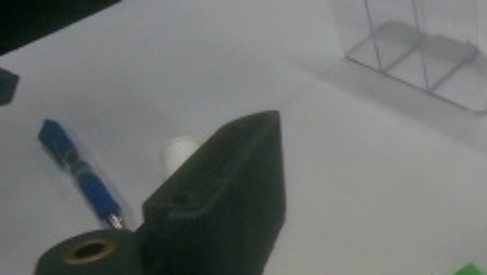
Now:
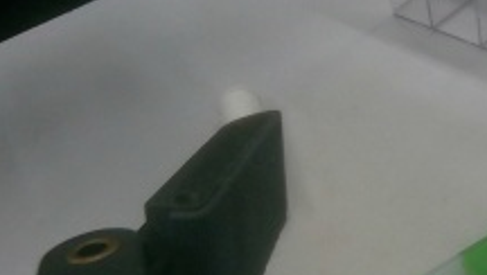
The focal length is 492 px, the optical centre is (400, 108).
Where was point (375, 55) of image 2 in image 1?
[325, 99]
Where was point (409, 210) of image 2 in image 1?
[350, 265]
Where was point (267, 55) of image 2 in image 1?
[217, 99]
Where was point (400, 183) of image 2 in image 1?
[343, 236]
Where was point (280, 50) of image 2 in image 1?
[231, 94]
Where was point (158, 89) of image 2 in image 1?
[104, 135]
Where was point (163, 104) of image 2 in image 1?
[108, 152]
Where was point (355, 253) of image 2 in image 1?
out of view
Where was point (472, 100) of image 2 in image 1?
[417, 147]
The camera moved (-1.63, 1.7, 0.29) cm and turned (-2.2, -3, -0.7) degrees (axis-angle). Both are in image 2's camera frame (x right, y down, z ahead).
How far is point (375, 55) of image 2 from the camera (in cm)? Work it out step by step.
Match in image 1: (325, 99)
Lens distortion: small
Without the rotation = (325, 99) rotated by (2.2, 3, 0.7) degrees = (351, 79)
Disparity in x = 351 - 375 = -24 px
Pixels from centre = 351 - 400 = -49 px
Depth = (focal length * move right - pixels from centre * move ahead) / disparity = (492 * (-1.63) - (-49) * 0.29) / (-24) = (-801.96 - (-14.21)) / (-24) = -787.75 / (-24) = 32.8 cm
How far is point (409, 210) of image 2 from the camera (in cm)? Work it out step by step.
Match in image 1: (350, 265)
Lens distortion: small
Without the rotation = (350, 265) rotated by (2.2, 3, 0.7) degrees = (375, 243)
Disparity in x = 375 - 409 = -34 px
Pixels from centre = 375 - 400 = -25 px
Depth = (focal length * move right - pixels from centre * move ahead) / disparity = (492 * (-1.63) - (-25) * 0.29) / (-34) = (-801.96 - (-7.25)) / (-34) = -794.71 / (-34) = 23.4 cm
